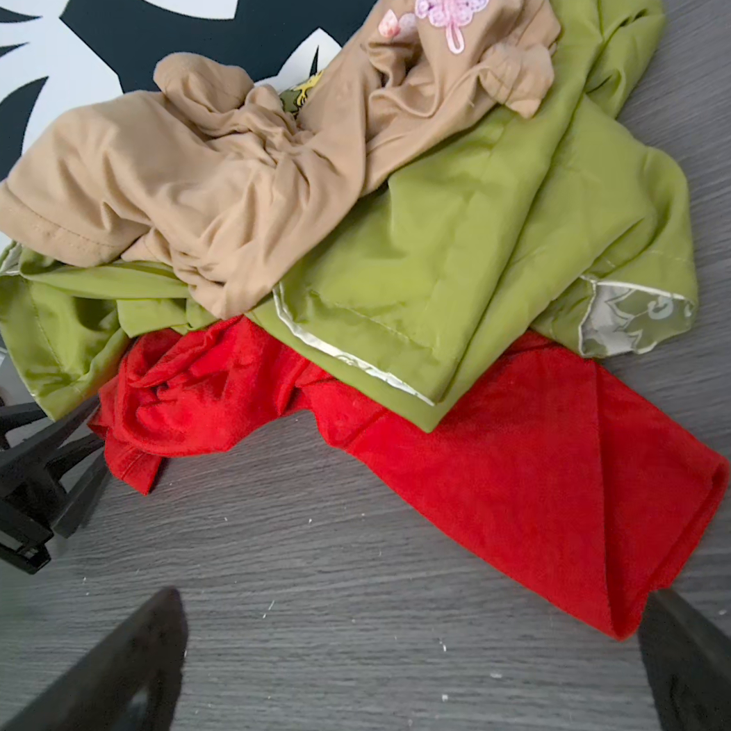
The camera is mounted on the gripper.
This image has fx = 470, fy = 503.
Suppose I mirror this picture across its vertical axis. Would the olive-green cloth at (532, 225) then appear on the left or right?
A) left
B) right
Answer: A) left
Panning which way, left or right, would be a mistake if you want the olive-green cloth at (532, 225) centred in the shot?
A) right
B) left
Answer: B) left
